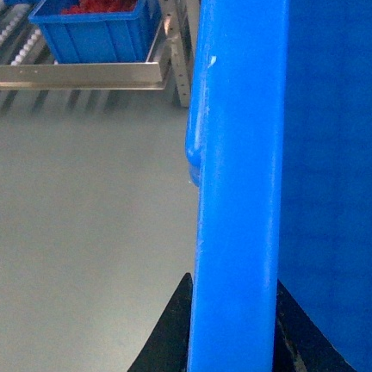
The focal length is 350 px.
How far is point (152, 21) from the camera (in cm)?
115.0
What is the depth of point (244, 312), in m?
0.066
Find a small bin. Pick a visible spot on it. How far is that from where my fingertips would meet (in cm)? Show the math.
Where the fingertips would meet: at (224, 287), depth ≈ 10.0 cm
Small bin: at (95, 33), depth ≈ 106.7 cm
Forward = object depth - fingertip depth = 106.7 - 10.0 = 96.7 cm
Right of the fingertips ≈ -31.0 cm
Down from the fingertips ≈ -56.7 cm
Straight-line distance = √(forward² + right² + down²) = √(96.7² + (-31.0)² + (-56.7)²) = 116.3 cm
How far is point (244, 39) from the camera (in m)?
0.072
